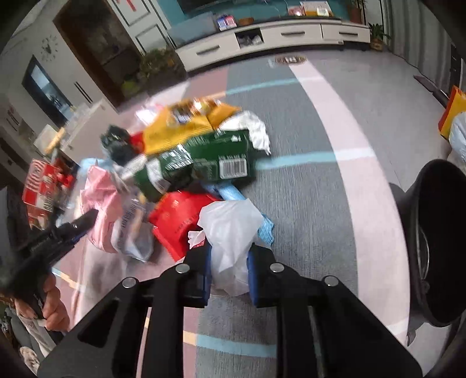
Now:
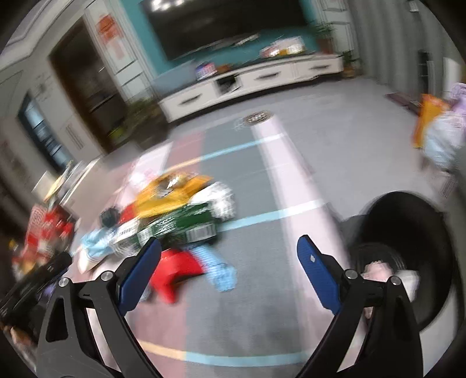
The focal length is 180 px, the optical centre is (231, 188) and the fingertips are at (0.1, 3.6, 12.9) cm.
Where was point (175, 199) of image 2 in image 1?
[198, 127]
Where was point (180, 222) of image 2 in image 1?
[206, 151]
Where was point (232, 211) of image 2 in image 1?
[269, 147]
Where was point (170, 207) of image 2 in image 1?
[192, 134]
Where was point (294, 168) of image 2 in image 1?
[344, 109]
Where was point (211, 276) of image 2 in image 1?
[245, 224]
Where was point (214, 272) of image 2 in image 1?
[249, 221]
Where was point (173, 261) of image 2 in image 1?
[192, 204]
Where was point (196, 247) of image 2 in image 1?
[223, 188]
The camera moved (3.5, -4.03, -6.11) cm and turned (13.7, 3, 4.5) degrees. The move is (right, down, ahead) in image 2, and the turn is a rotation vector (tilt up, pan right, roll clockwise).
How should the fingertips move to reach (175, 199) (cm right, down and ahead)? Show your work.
Same point in image 1: (198, 127)
Lens distortion: too large to triangulate
Estimated depth ≈ 27.6 cm
Right of the camera ≈ -8.8 cm
Down from the camera ≈ 1.7 cm
From the fingertips = (right, down, depth) − fingertips = (-8.8, 1.7, 27.6) − (0.1, 3.6, 12.9) = (-8.9, -1.9, 14.7) cm
Would closing now pinch that exact spot? no
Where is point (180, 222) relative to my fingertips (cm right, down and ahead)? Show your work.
Same point in image 1: (206, 151)
Lens distortion: too large to triangulate
Estimated depth ≈ 24.6 cm
Right of the camera ≈ -7.3 cm
Down from the camera ≈ 4.8 cm
From the fingertips = (right, down, depth) − fingertips = (-7.3, 4.8, 24.6) − (0.1, 3.6, 12.9) = (-7.4, 1.2, 11.7) cm
Would closing now pinch that exact spot? no
